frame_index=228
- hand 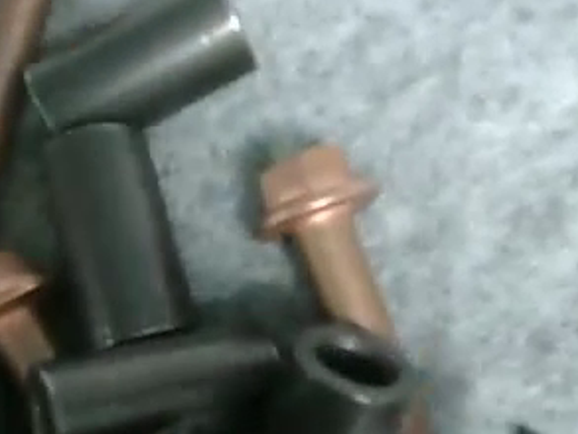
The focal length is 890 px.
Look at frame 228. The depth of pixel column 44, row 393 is 0.122 m.
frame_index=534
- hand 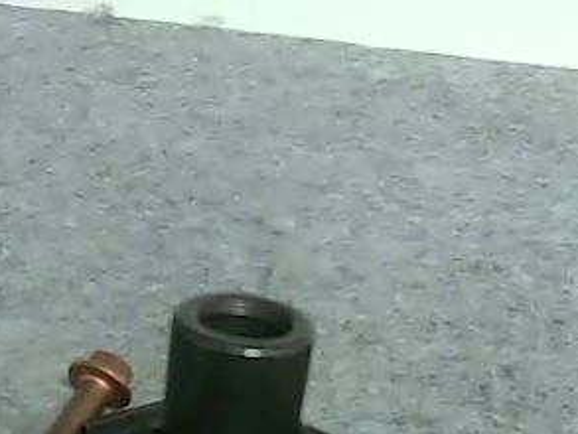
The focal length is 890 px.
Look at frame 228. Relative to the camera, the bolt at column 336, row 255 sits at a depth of 0.135 m.
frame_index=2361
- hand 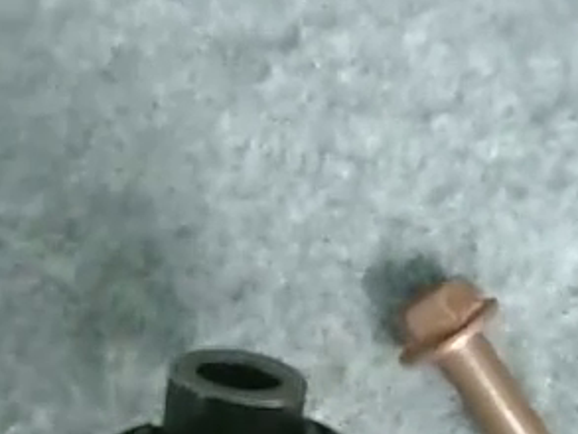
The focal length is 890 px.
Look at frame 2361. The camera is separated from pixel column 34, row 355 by 0.183 m.
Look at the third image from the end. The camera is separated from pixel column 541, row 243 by 0.140 m.
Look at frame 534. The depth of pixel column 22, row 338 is 0.289 m.
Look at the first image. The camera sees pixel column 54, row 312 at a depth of 0.145 m.
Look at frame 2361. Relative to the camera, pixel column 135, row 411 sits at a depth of 0.178 m.
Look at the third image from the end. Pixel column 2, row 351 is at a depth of 0.136 m.
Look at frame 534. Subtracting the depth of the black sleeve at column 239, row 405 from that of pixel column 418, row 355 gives 0.172 m.
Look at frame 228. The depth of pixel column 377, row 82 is 0.150 m.
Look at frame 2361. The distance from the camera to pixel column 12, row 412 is 0.183 m.
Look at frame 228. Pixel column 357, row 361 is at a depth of 0.127 m.
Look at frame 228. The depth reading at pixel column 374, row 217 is 0.144 m.
